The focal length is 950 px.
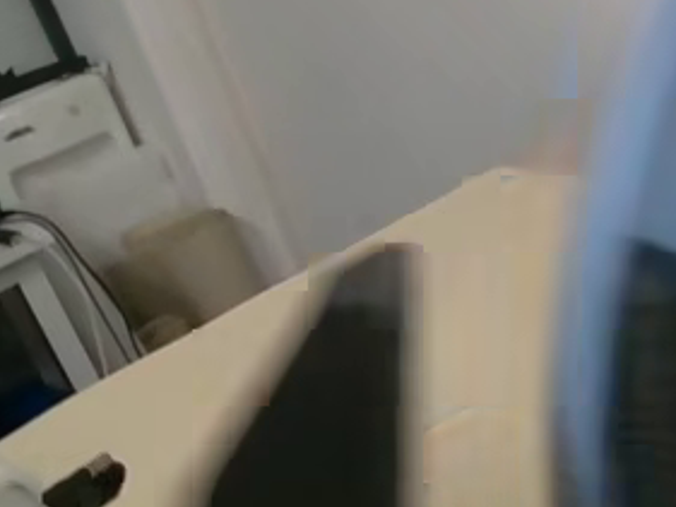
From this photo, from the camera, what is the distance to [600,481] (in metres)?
0.073

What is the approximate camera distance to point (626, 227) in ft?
0.276

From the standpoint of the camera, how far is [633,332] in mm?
74

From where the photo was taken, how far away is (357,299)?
3.21 inches

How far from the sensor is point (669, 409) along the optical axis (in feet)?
0.224
